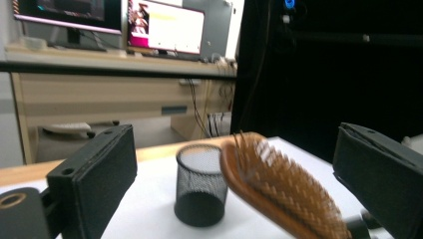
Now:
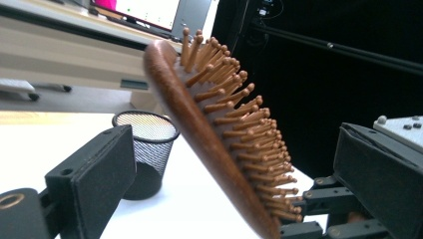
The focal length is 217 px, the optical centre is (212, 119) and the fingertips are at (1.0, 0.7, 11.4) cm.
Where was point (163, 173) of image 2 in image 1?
[224, 202]
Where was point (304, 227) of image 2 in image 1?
out of view
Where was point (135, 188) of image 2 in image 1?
[199, 215]
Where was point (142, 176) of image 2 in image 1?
[205, 205]
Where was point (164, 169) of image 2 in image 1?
[225, 198]
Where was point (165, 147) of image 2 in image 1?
[223, 178]
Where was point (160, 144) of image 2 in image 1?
[218, 176]
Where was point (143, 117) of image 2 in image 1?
[199, 150]
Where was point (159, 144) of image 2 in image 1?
[217, 176]
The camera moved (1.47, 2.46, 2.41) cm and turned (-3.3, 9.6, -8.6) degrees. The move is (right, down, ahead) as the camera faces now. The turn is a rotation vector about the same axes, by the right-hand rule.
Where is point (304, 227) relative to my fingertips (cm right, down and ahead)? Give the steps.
In image 1: out of view, so can't triangulate
Estimated depth: about 15.6 cm
Right of the camera: about 6.7 cm
Down from the camera: about 7.9 cm
Offset = (right, down, depth) - fingertips = (6.7, 7.9, 15.6) - (1.0, 0.7, 11.4) = (5.7, 7.2, 4.2) cm
Between the fingers? no
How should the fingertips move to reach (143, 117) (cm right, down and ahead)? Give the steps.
In image 1: (199, 150)
Lens distortion: small
Without the rotation = (199, 150) rotated by (3.3, -9.6, 8.6) degrees = (158, 133)
Shift in y = 133 - 117 = 16 px
Pixels from centre = 133 - 119 = 14 px
Depth = (focal length * move down - pixels from centre * move ahead) / shift = (217 * 2.46 - 14 * 2.41) / 16 = (533.82 - 33.74) / 16 = 500.08 / 16 = 31.3 cm
Right of the camera = (x - centre x) * depth / focal length = (143 - 212) * 31.3 / 217 = -10.0 cm
Down from the camera = (y - centre y) * depth / focal length = (117 - 119) * 31.3 / 217 = -0.3 cm
Offset = (right, down, depth) - fingertips = (-10.0, -0.3, 31.3) - (1.0, 0.7, 11.4) = (-11.0, -1.0, 19.9) cm
Between the fingers? no
